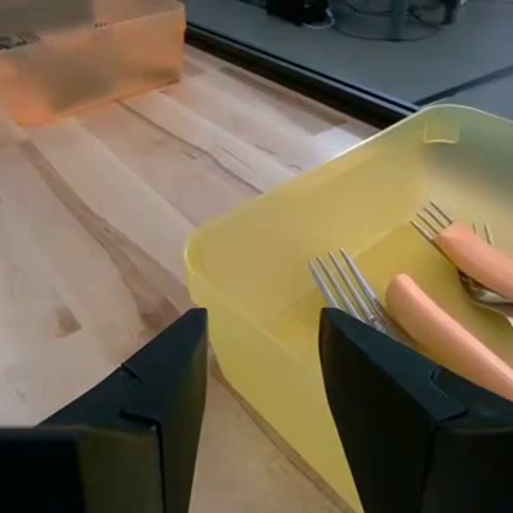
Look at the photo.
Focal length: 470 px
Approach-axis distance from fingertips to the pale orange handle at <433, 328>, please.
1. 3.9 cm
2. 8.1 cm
2

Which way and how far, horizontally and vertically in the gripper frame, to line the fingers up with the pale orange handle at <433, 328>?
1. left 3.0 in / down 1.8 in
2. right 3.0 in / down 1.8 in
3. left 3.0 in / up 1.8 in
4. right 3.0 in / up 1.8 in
2

